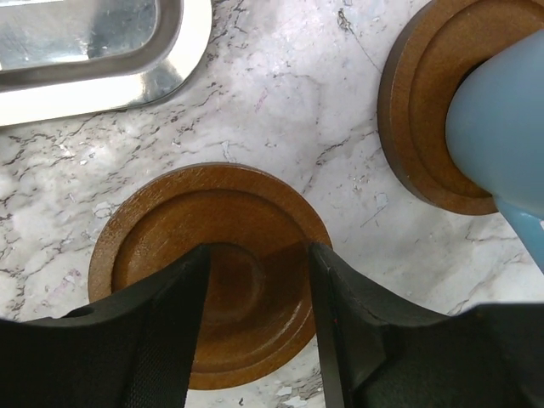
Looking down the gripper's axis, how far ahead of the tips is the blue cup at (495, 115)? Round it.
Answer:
around 2 centimeters
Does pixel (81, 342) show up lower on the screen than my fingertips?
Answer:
yes
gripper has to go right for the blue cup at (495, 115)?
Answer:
yes
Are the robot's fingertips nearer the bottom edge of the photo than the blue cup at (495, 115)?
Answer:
yes
